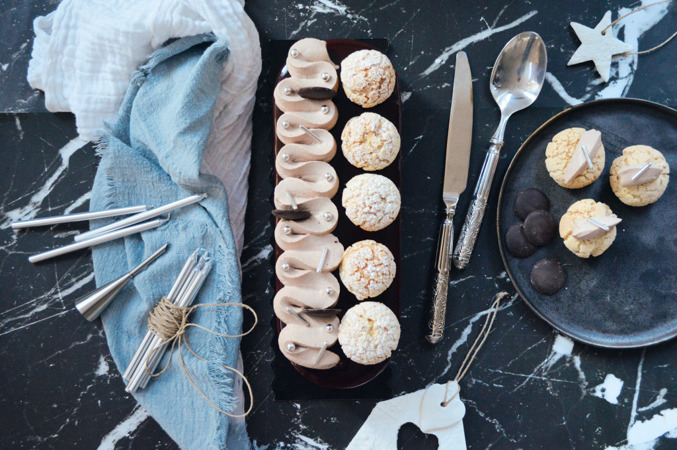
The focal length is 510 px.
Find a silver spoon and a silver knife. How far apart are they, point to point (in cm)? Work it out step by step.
Silver spoon: at (510, 98), depth ≈ 38.1 cm
Silver knife: at (452, 186), depth ≈ 37.2 cm
Gap across the image ≈ 8.0 cm
Depth gap = 38.1 − 37.2 = 0.9 cm
Straight-line distance = √(gap across the image² + depth gap²) = √(8.0² + 0.9²) = 8.1 cm
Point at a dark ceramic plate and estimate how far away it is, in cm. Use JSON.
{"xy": [348, 229], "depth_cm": 34.8}
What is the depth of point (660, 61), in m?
0.39
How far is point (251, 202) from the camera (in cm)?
38.8
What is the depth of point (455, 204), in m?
0.37
